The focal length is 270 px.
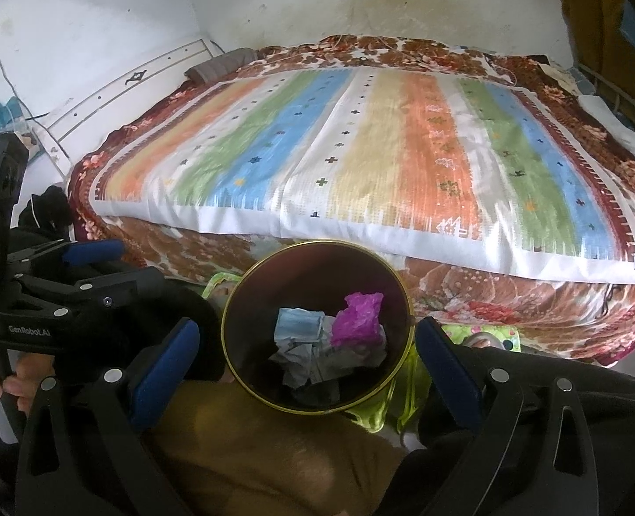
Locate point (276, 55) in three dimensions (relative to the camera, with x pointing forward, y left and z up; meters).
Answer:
(1.115, 0.208, 1.060)

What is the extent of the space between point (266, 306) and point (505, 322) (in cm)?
43.7

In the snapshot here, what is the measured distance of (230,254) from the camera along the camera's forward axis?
20.50 inches

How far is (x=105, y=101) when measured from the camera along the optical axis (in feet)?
2.594

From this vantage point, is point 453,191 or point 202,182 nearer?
point 453,191

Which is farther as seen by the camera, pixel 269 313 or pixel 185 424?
pixel 269 313

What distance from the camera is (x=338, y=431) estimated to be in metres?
0.308

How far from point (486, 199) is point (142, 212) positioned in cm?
68.5

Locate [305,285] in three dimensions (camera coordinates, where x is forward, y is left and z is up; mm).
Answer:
(466, 20, -48)

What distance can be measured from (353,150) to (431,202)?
0.177 meters

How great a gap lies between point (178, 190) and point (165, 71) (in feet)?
3.835

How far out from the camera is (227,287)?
640 mm

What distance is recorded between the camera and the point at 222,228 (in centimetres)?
44.1

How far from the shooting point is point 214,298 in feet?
1.973

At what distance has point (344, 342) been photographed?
368 millimetres

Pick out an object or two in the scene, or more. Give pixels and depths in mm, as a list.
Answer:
- striped coloured mat [375,153]: 432 mm
- crumpled magenta bag [358,318]: 363 mm
- light blue face mask [298,324]: 459 mm

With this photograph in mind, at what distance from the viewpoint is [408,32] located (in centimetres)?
92.3

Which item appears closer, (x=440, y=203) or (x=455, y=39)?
(x=440, y=203)
